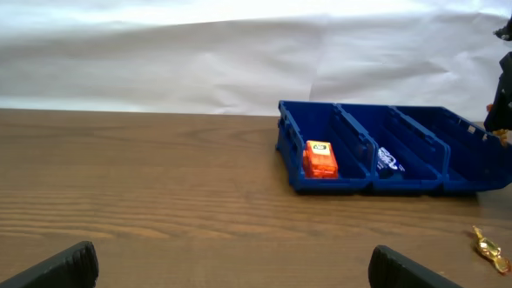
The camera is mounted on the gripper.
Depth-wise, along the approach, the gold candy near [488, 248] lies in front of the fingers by 18 cm.
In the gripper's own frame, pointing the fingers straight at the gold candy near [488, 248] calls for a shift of 28 cm right and 16 cm down.
